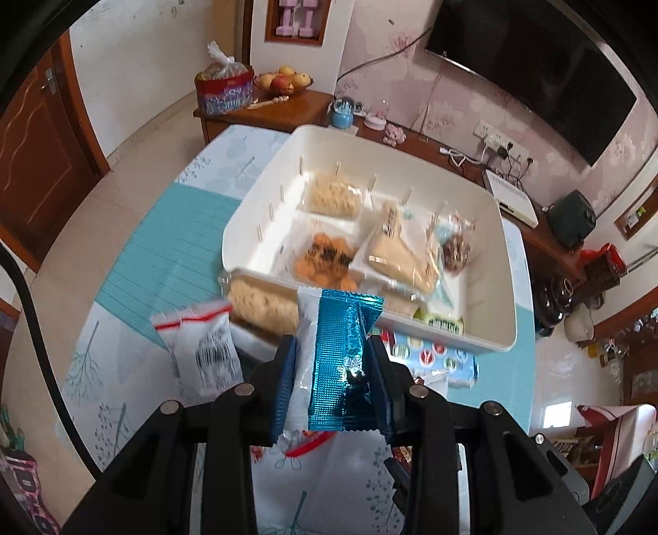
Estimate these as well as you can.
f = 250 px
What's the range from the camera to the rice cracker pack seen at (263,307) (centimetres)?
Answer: About 20.6 centimetres.
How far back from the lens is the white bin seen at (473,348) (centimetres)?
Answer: About 21.7 centimetres.
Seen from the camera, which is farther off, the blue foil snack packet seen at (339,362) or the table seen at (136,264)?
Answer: The table.
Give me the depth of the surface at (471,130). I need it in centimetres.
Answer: About 96.8 centimetres.
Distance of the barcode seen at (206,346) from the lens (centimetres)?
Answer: About 17.9 centimetres.
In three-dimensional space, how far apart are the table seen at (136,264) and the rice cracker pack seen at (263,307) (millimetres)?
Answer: About 228 millimetres.
